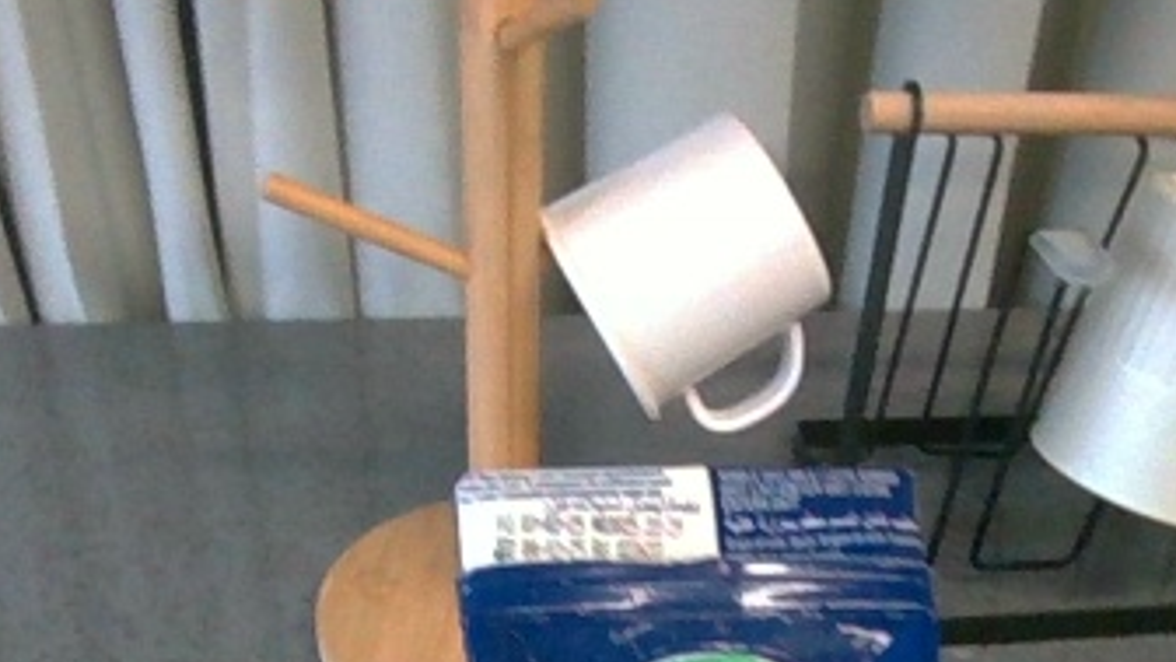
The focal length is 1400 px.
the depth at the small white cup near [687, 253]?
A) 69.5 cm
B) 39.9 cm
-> B
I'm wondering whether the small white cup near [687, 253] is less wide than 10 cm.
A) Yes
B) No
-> A
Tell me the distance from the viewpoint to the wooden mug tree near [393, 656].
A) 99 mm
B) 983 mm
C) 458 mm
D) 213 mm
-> C
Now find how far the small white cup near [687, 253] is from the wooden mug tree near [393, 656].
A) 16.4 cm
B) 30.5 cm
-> A
